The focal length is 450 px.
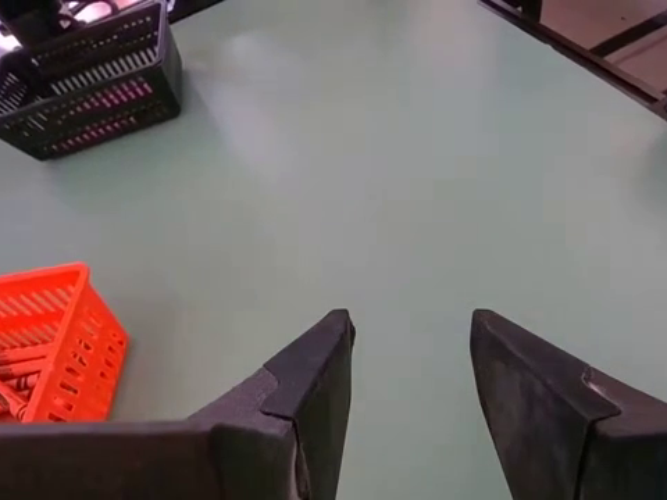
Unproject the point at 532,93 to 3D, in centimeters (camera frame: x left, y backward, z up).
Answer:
(-13.7, -29.9, 10.7)

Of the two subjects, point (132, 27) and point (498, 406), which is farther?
point (132, 27)

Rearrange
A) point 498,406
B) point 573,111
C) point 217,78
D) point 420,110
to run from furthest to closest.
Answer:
point 217,78 > point 420,110 > point 573,111 > point 498,406

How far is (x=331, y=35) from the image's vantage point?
409 mm

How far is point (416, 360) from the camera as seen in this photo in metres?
0.214

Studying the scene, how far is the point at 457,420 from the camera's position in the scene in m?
0.193

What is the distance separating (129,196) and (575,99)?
32.3cm

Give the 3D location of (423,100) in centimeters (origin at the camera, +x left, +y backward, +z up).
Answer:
(-6.6, -32.4, 10.9)

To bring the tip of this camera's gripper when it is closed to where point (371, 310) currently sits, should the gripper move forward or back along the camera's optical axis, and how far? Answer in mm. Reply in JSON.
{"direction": "forward", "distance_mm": 128}

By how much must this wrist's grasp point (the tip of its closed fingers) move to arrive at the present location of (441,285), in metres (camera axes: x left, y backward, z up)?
(-0.038, -0.125, 0.001)

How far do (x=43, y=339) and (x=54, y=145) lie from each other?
0.198 metres

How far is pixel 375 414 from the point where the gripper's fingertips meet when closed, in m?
0.111

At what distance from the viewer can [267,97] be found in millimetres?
376

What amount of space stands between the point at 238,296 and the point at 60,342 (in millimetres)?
89

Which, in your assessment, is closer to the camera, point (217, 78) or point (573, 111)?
point (573, 111)

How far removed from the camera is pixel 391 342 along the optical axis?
0.223 m

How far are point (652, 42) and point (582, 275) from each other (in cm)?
216.7

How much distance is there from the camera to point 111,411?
24.2cm

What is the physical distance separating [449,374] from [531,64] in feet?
0.787

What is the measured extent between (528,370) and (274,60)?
15.59 inches

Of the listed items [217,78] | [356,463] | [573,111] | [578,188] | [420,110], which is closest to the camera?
[356,463]

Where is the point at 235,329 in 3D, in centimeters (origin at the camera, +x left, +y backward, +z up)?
(5.3, -25.2, -4.4)

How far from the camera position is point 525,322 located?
21.0 cm

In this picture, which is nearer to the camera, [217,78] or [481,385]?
[481,385]

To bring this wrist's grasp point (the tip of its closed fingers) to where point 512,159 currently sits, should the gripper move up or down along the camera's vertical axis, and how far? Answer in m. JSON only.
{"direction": "up", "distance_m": 0.076}

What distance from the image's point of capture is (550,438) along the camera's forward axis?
0.215ft

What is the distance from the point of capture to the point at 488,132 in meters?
0.289
